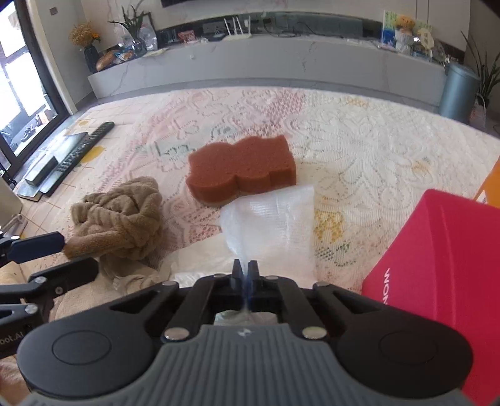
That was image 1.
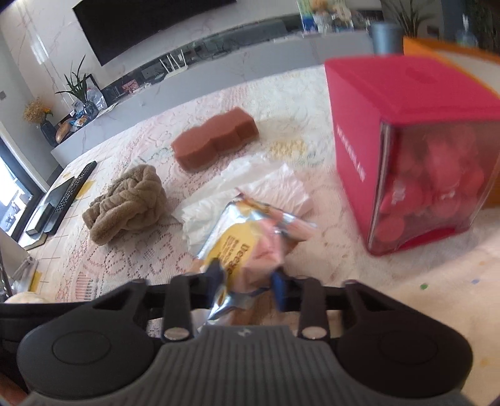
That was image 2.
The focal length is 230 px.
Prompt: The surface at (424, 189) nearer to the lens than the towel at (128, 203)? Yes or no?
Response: Yes

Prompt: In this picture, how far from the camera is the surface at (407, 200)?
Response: 121 millimetres

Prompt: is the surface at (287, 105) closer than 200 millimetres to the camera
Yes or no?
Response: No

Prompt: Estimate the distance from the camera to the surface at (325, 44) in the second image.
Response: 1254 millimetres

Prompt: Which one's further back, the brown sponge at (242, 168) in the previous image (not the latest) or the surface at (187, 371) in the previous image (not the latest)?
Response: The brown sponge at (242, 168) in the previous image (not the latest)

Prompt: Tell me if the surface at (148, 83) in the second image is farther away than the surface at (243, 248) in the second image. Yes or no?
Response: Yes

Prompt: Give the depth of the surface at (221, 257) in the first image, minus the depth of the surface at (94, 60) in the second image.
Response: -1168 millimetres

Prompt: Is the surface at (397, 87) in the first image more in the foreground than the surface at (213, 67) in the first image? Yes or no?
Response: Yes

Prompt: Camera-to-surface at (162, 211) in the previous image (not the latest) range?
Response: 262 millimetres

